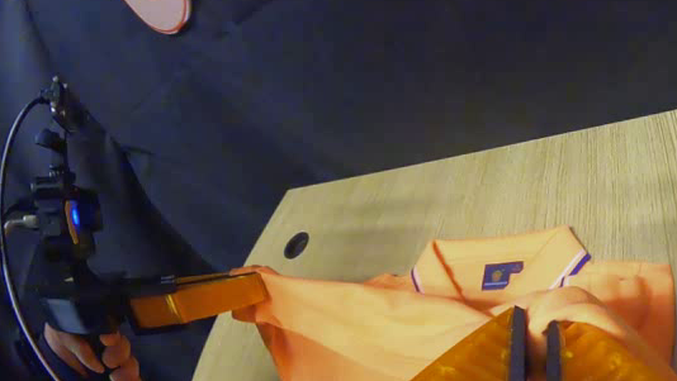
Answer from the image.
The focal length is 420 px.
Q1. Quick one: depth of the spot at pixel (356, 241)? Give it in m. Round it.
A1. 0.51m

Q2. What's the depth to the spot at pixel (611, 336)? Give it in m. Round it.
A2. 0.11m

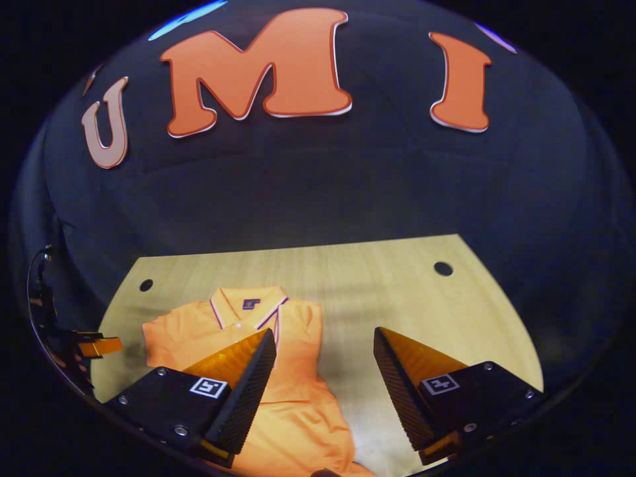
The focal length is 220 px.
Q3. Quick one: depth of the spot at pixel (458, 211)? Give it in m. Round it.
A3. 0.48m

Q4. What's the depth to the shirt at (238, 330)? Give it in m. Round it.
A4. 0.35m

